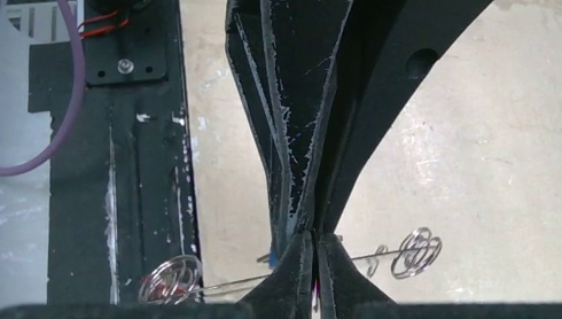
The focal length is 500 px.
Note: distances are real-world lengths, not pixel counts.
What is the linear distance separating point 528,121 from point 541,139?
0.84 inches

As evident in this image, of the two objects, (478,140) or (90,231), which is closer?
(90,231)

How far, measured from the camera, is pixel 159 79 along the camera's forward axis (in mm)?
447

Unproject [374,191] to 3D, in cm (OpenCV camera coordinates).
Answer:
(8.1, 2.7, 42.8)

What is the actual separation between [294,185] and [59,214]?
0.324 metres

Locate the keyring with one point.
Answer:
[361, 256]

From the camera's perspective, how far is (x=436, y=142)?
0.444m

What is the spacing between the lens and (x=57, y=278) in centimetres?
39.3

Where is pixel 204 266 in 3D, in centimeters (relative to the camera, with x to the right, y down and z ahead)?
(-5.9, 8.5, 40.6)

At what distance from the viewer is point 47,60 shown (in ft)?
1.476

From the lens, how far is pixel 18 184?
415mm

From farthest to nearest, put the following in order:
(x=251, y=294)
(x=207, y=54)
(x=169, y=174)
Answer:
(x=207, y=54), (x=169, y=174), (x=251, y=294)

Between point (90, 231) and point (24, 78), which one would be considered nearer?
point (90, 231)

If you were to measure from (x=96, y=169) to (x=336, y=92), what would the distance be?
1.107ft

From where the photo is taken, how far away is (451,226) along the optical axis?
0.420 m

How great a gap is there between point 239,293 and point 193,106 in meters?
0.166

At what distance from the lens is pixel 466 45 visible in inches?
18.83

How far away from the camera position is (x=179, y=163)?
1.409 feet
